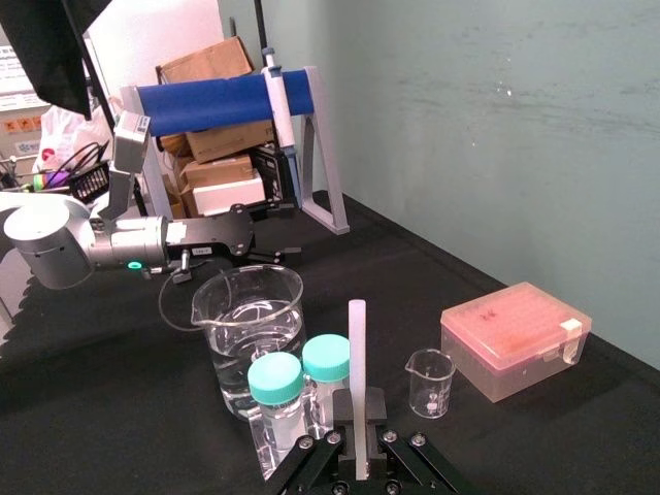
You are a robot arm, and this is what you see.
pixel of the small white sticker = (565, 326)
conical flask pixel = Conical flask not found.
the brown cardboard boxes at (212, 63) depth value (centimetres) = 174.1
